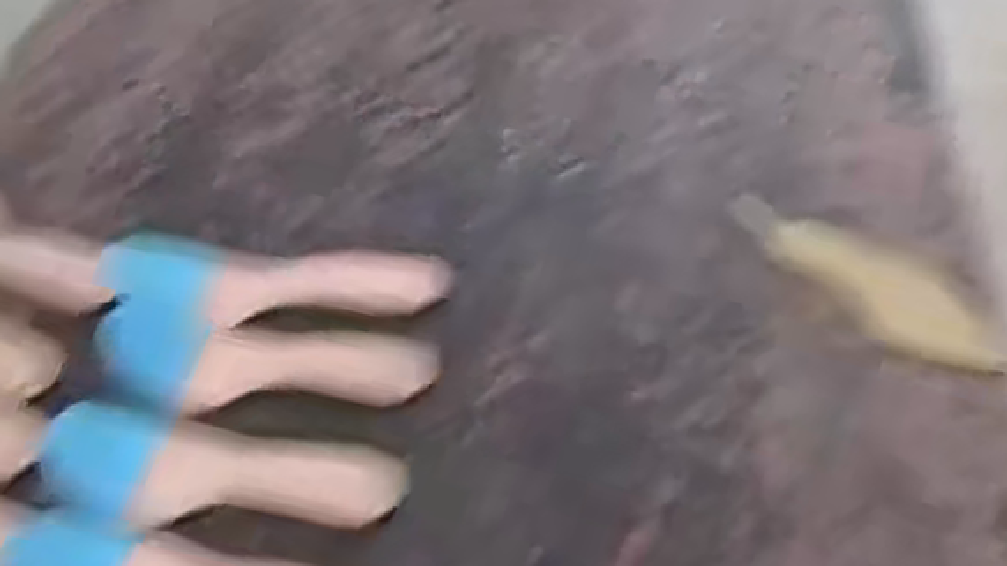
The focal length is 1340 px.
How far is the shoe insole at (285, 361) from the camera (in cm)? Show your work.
Edges: (92, 346), (435, 381)
Physical size ≈ 24.8 cm
Size in pixels = √((435 - 92)² + (381 - 346)²) = 345 px
Distance from the camera = focal length · physical size / size in pixels = 1340 · 24.8 / 345 = 96.3 cm
